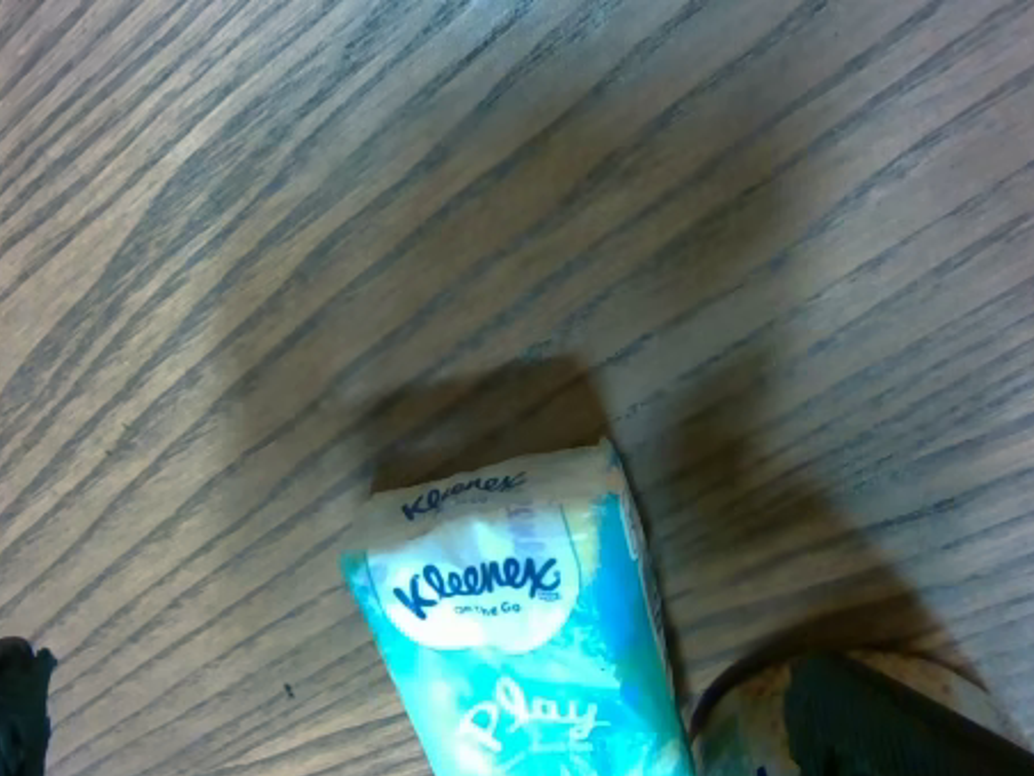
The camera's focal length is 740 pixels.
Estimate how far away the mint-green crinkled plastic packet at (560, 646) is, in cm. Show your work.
Physical size ≈ 4.9 cm
Edge pixels: (398, 688), (657, 622)
Size in pixels = √((657 - 398)² + (688 - 622)²) = 267 px
Distance = focal length × physical size / size in pixels = 740 × 4.9 / 267 = 13.6 cm
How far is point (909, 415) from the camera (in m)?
0.13
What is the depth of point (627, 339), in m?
0.14
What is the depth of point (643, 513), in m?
0.15
